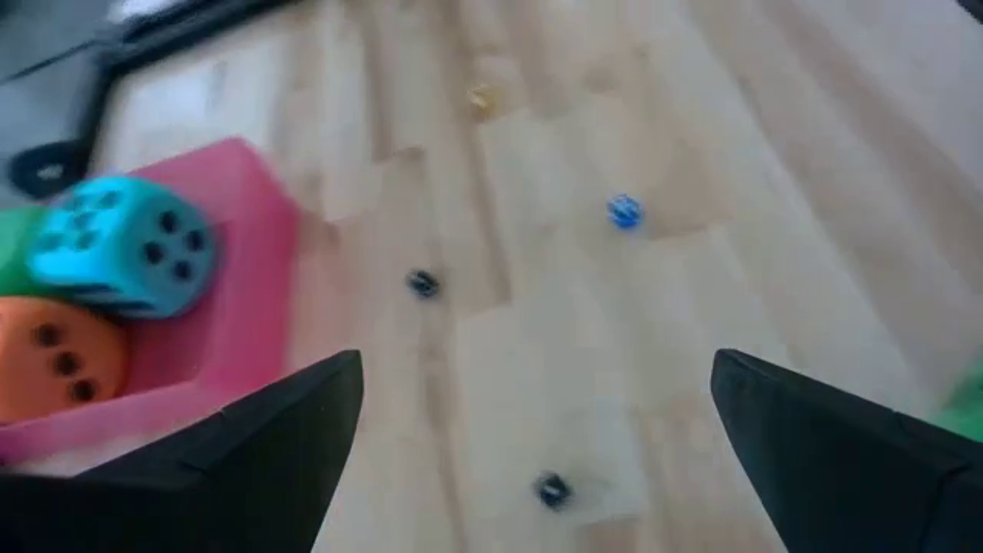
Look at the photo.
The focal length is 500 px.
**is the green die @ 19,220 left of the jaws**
yes

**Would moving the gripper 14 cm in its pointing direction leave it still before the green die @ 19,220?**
yes

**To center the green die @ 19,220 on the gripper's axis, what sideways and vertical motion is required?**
35.6 cm to the left / 2.5 cm down

